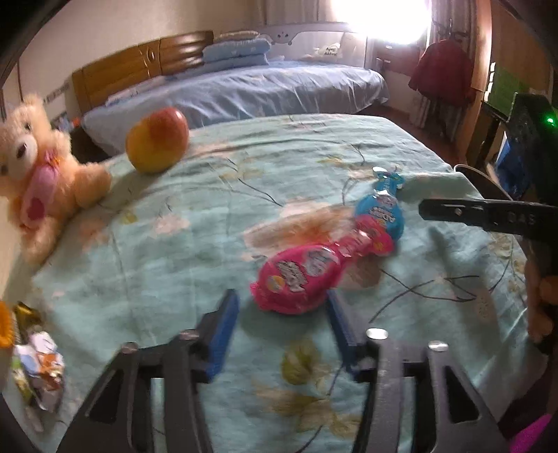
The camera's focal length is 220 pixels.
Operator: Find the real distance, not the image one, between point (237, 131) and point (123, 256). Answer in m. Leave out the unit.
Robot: 0.247
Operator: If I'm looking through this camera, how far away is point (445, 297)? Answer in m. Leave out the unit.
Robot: 0.124
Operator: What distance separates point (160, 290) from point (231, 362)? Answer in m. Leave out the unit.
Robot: 0.074
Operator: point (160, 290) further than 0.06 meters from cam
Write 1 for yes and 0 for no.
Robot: 1
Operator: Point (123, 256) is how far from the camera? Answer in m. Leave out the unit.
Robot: 0.154
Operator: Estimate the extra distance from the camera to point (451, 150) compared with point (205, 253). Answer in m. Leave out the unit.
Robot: 1.263
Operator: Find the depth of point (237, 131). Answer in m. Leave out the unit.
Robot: 0.302
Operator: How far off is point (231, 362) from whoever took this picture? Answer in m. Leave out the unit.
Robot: 0.106
